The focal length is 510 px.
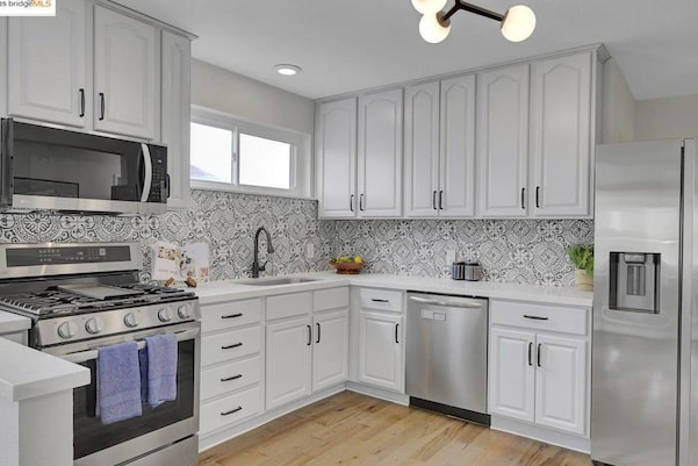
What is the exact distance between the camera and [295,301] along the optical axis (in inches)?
132

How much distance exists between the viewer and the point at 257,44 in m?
3.09

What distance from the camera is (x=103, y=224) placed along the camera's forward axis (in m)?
2.88

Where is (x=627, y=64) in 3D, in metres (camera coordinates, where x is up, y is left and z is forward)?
(1.13, -1.87, 3.39)

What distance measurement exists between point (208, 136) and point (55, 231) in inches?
50.6

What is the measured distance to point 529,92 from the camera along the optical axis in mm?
3309

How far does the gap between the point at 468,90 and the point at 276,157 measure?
1.61 m

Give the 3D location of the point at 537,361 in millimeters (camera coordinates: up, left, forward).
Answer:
(-763, -1114, 2980)

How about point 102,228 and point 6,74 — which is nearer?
point 6,74

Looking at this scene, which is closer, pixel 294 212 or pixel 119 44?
pixel 119 44

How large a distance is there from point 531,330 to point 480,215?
0.88 meters

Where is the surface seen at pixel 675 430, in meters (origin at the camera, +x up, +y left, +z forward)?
(-1.00, -1.65, 2.53)

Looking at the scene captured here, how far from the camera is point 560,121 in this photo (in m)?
3.17

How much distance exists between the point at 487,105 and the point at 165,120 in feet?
6.86

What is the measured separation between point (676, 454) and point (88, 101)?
343cm

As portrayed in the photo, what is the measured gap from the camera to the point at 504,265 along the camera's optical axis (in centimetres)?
375

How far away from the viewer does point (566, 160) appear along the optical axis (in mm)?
3143

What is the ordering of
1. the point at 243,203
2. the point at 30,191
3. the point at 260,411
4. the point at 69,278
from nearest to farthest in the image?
the point at 30,191 → the point at 69,278 → the point at 260,411 → the point at 243,203

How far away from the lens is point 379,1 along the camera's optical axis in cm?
250

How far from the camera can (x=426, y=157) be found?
3.77m

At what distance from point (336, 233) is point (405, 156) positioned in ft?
3.62

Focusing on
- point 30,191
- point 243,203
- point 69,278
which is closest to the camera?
point 30,191

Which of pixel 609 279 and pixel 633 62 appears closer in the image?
pixel 609 279
